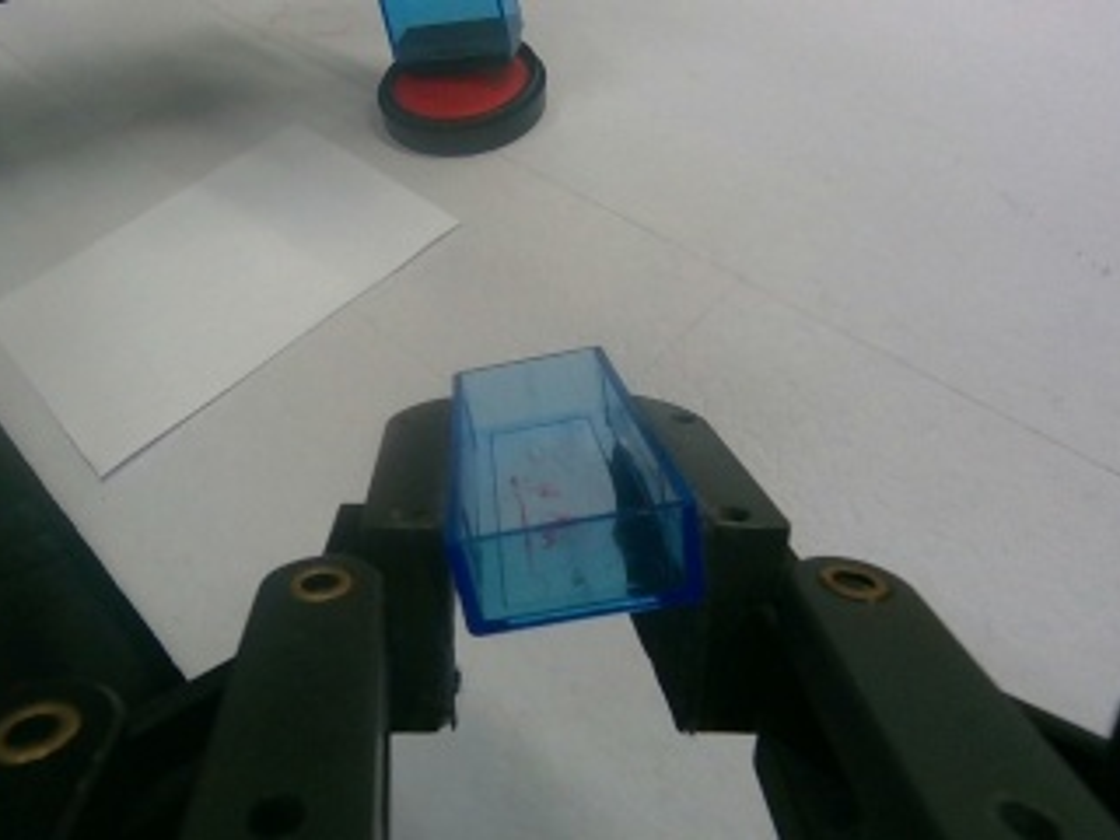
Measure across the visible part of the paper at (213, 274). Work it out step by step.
Real span ≈ 14.5 cm
Endpoints: (43, 395), (366, 167)
Span in the image = sqrt((366 - 43)^2 + (395 - 167)^2) = 395 px
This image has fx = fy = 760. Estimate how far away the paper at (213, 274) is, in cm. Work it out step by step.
Distance = focal length * real span / span in the image = 760 * 14.5 / 395 = 27.9 cm
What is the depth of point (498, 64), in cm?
30.7
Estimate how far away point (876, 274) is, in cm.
24.0
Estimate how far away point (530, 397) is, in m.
0.113
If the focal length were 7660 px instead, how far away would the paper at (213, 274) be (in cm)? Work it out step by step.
Distance = focal length * real span / span in the image = 7660 * 14.5 / 395 = 281.2 cm
